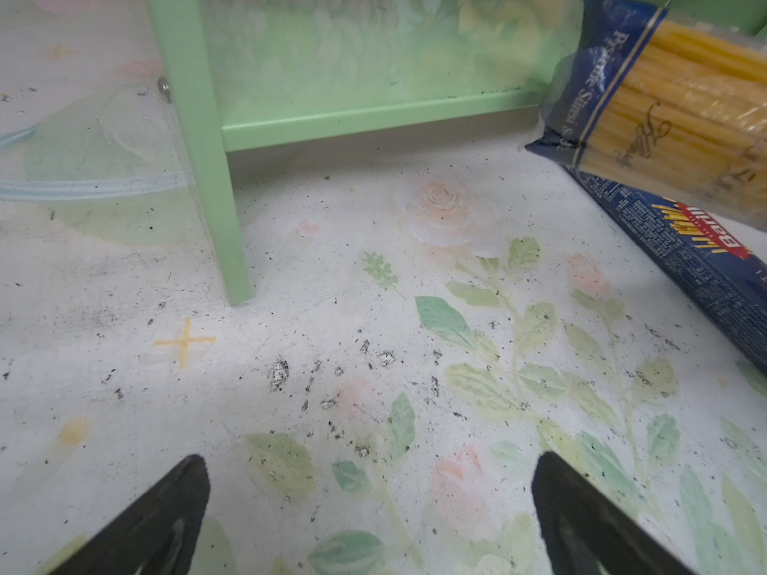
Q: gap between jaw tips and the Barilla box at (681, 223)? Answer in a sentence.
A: It measures 0.383 m.
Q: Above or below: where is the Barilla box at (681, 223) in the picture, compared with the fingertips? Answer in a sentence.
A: The Barilla box at (681, 223) appears above the fingertips in the picture.
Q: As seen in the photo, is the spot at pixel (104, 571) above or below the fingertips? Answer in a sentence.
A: In the photo, the spot at pixel (104, 571) is below the fingertips.
